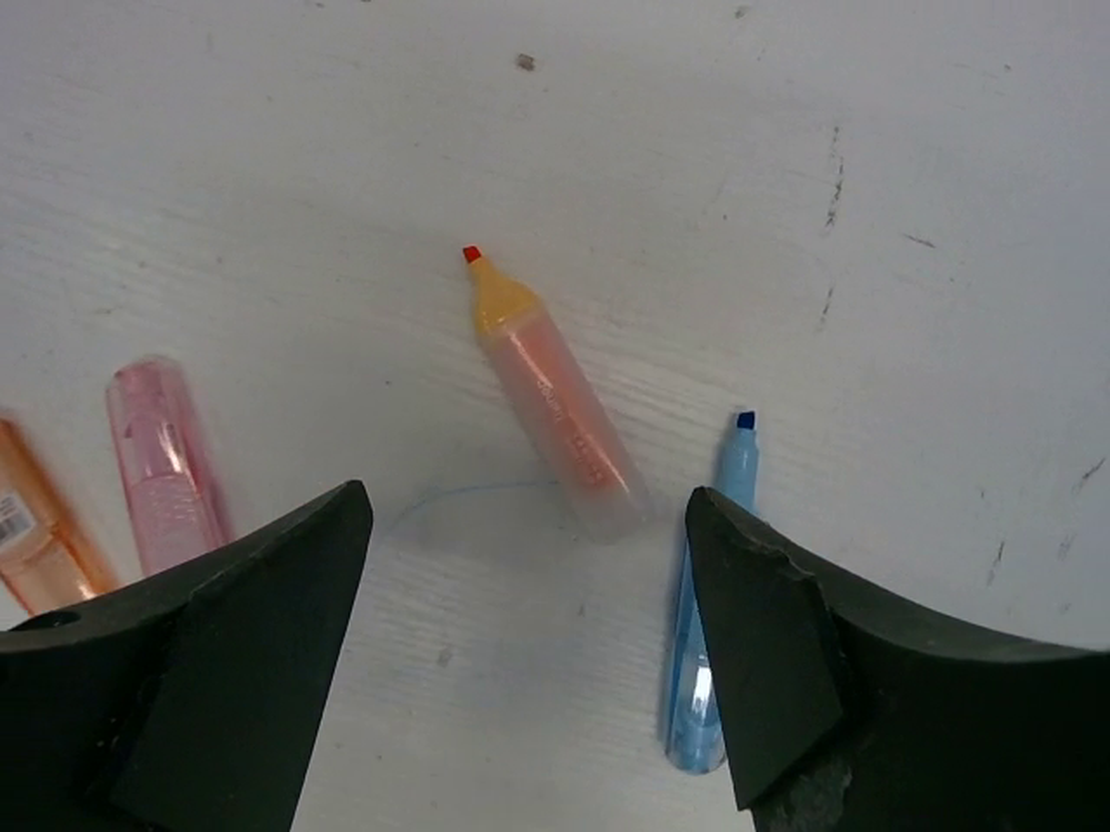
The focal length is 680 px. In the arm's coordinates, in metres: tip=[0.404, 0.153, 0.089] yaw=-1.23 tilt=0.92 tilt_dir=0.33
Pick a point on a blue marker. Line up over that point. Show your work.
Blue marker: at (694, 702)
Spot straight below the gripper: (532, 483)
Error right in the picture ≈ 0.052 m
Error up in the picture ≈ -0.069 m
Picture right, in the arm's axes = (cos(yaw), sin(yaw)) = (cos(-1.23), sin(-1.23)) = (0.334, -0.942)
Picture up, in the arm's axes = (-sin(yaw), cos(yaw)) = (0.942, 0.334)
Move = error right × picture right + error up × picture up = 0.052 × (0.334, -0.942) + (-0.069) × (0.942, 0.334) = (-0.048, -0.072) m
New position = tip + move = (0.404, 0.153) + (-0.048, -0.072) = (0.356, 0.081) m
Length of the move = √((-0.048)² + (-0.072)²) = 0.087 m
Already lined up (within 0.02 m)? 0.087 ≥ 0.02, so no
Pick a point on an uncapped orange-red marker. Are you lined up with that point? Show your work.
Uncapped orange-red marker: at (555, 408)
Spot straight below the gripper: (532, 483)
Error right in the picture ≈ 0.007 m
Error up in the picture ≈ 0.024 m
Picture right, in the arm's axes = (cos(yaw), sin(yaw)) = (cos(-1.23), sin(-1.23)) = (0.334, -0.942)
Picture up, in the arm's axes = (-sin(yaw), cos(yaw)) = (0.942, 0.334)
Move = error right × picture right + error up × picture up = 0.007 × (0.334, -0.942) + 0.024 × (0.942, 0.334) = (0.025, 0.001) m
New position = tip + move = (0.404, 0.153) + (0.025, 0.001) = (0.429, 0.154) m
Length of the move = √(0.025² + 0.001²) = 0.025 m
Lined up (within 0.02 m)? 0.025 ≥ 0.02, so no
